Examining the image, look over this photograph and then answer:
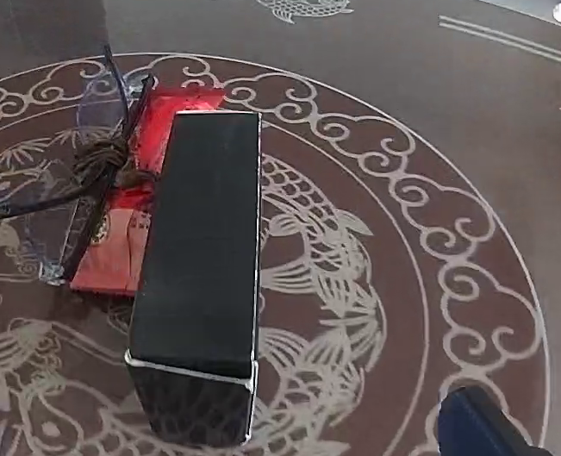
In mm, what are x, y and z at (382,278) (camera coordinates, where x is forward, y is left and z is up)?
(217, -42, -21)

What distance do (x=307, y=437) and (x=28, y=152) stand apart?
196 mm

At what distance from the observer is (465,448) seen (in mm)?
99

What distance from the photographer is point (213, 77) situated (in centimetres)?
30.2

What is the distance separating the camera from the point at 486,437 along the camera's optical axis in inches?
3.59

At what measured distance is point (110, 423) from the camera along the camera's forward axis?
0.17 metres

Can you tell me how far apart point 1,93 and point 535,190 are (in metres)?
0.31

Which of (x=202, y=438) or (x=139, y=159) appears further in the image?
(x=139, y=159)

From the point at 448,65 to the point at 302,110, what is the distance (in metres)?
0.12

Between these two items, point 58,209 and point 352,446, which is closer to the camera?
point 352,446

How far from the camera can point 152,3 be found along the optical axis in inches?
14.35

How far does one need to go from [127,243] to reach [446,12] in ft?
1.08

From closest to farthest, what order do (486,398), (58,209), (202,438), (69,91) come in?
(486,398), (202,438), (58,209), (69,91)

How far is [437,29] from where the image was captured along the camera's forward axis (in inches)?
14.43

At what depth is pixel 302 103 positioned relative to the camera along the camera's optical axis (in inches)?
11.42

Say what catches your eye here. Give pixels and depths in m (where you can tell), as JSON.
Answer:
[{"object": "black box", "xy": [204, 264], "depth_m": 0.142}, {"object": "red packet", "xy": [127, 229], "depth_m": 0.191}, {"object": "glasses", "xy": [84, 178]}]

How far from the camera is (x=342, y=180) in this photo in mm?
252

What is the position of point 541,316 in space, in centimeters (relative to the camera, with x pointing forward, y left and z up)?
(20.9, -11.4, -3.7)
